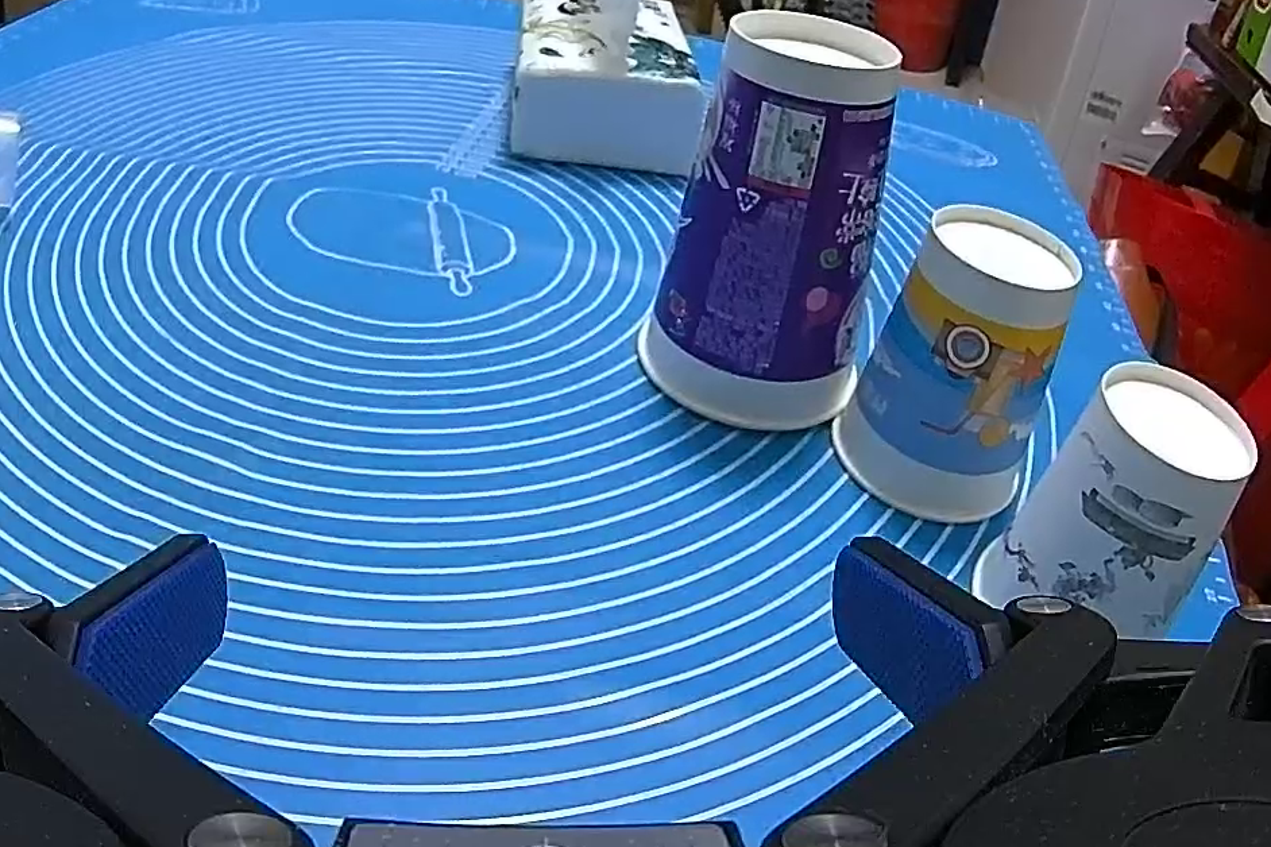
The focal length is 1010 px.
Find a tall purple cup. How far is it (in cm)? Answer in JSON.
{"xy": [773, 232], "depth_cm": 30.3}
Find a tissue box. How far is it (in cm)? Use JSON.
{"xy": [603, 78], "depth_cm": 46.1}
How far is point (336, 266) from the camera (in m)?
0.39
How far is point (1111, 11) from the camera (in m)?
1.29
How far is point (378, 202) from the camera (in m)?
0.43
